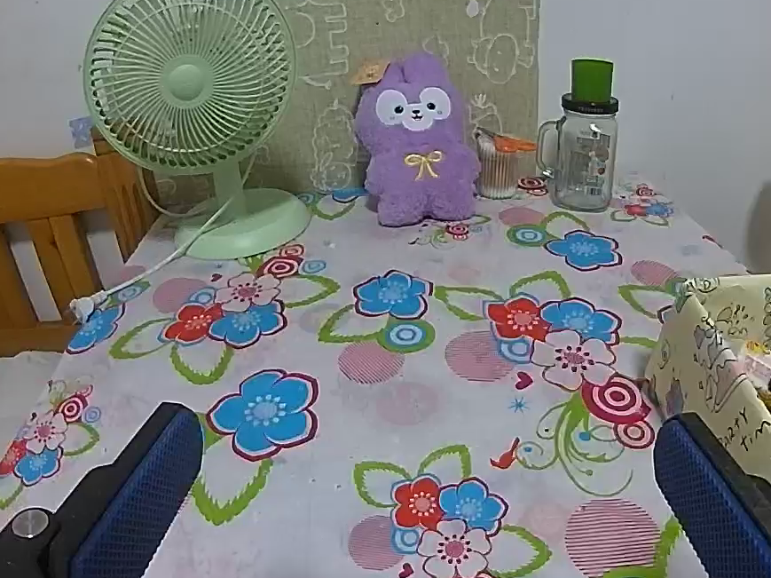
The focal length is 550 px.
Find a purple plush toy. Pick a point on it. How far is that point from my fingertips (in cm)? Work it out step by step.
Where the fingertips would meet: pixel (424, 394), depth ~ 13.1 cm
Purple plush toy: pixel (420, 174), depth ~ 63.8 cm
Forward = object depth - fingertip depth = 63.8 - 13.1 = 50.7 cm
Right of the fingertips ~ -0.5 cm
Down from the fingertips ~ -12.6 cm
Straight-line distance = sqrt(forward**2 + right**2 + down**2) = sqrt(50.7**2 + (-0.5)**2 + (-12.6)**2) = 52.2 cm
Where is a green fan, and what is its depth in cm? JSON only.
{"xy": [189, 58], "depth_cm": 45.5}
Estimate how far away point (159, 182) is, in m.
0.738
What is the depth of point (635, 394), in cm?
38.5
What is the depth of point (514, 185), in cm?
73.5
